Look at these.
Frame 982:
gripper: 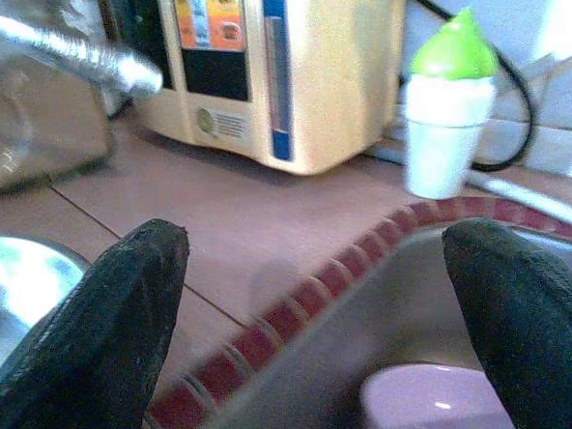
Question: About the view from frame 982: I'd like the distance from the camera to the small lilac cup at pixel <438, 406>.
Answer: 22.6 cm

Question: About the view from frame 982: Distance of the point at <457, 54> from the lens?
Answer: 22.3 cm

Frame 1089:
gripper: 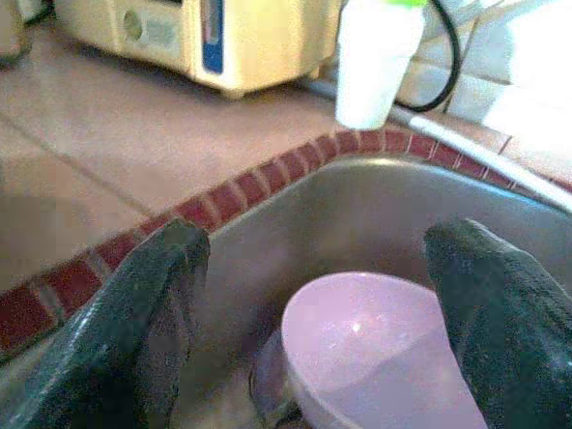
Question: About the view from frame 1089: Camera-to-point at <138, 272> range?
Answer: 7.0 cm

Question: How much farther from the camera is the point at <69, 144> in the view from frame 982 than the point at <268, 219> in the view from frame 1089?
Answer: 8.1 cm

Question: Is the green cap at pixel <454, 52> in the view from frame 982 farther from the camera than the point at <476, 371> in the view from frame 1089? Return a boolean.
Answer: true

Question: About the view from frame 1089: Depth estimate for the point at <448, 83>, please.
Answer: 29.4 cm

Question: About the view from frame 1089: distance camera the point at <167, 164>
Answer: 20.8 cm

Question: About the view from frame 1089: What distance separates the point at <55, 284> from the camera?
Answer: 13.6 cm

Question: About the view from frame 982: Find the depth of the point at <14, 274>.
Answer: 17.1 cm

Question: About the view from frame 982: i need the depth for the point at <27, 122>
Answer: 27.8 cm

